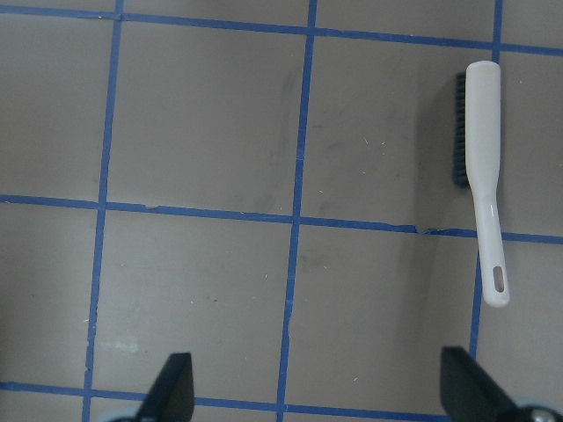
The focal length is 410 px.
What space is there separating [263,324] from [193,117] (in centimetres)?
27.4

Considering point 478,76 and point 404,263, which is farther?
point 404,263

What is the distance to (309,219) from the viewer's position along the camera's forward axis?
0.512m

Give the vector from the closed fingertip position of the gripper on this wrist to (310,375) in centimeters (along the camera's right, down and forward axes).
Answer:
(2.2, 14.8, 35.4)

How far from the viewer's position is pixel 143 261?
1.679 ft

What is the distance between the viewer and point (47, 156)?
51.0cm

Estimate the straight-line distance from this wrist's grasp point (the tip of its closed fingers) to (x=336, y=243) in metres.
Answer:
0.357

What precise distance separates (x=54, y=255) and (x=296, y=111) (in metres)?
0.352

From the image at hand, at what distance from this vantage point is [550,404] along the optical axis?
0.516 metres

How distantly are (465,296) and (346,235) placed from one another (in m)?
0.170

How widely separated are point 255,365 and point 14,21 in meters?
0.527

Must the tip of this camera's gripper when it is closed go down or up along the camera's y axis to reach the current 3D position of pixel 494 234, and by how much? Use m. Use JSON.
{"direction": "up", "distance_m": 0.034}

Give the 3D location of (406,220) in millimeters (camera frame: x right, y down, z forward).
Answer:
(156, 10, 512)

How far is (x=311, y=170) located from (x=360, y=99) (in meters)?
0.106

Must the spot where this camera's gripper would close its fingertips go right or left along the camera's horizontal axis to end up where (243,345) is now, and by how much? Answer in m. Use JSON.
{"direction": "left", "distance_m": 0.062}

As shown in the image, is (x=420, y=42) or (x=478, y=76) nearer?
(x=478, y=76)

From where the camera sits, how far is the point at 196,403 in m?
0.514

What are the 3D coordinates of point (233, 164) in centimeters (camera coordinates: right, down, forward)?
(-6.1, -6.0, 51.1)

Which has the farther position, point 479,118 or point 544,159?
point 544,159

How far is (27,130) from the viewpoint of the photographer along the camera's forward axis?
1.672 ft

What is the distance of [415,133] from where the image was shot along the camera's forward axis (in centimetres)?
51.1

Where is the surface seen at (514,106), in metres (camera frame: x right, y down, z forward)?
(0.290, -0.133, 0.510)

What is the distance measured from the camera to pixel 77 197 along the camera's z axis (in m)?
0.511

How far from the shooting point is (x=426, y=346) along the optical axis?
1.687ft

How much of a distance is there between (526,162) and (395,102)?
0.181m
